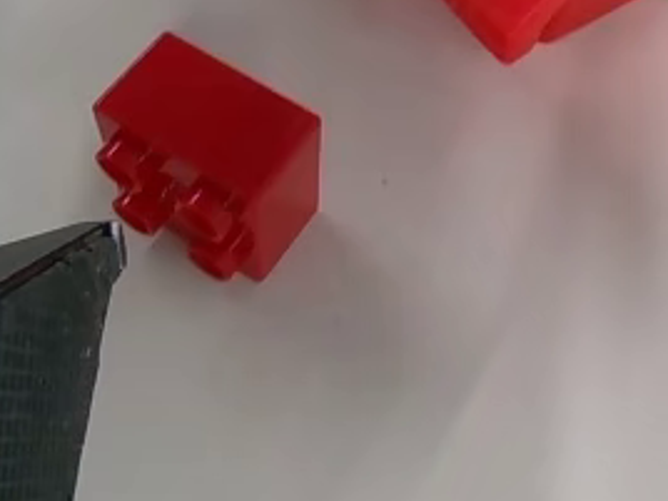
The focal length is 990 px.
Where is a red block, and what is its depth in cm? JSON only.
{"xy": [213, 158], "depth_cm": 15.2}
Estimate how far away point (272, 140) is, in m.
0.154
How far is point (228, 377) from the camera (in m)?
0.162
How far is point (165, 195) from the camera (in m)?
0.162
